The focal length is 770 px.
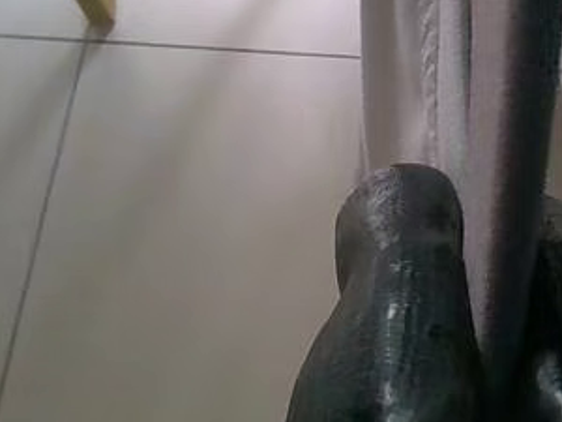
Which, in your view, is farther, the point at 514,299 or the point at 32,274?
the point at 32,274

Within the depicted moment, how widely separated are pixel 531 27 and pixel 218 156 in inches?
32.48

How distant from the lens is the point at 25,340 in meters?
0.86

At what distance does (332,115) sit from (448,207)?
0.80 meters

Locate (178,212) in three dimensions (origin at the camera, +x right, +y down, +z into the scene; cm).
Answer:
(-10.9, 0.1, 86.5)

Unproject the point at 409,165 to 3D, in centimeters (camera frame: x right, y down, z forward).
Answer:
(1.5, -0.5, 8.6)

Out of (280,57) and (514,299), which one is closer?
(514,299)

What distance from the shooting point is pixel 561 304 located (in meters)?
0.06

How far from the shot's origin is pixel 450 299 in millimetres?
64

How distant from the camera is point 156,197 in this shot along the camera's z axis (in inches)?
34.31

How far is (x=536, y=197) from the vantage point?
0.06 meters

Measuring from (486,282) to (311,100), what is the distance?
826 mm

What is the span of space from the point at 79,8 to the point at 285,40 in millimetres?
254

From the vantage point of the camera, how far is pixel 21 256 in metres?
0.88

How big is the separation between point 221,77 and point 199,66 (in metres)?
0.03

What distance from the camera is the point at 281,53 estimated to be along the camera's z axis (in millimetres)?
897

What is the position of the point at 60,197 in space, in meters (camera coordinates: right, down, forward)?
(-0.241, -0.017, 0.889)

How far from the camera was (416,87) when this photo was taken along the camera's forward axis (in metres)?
0.13

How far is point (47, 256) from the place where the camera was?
0.88 meters
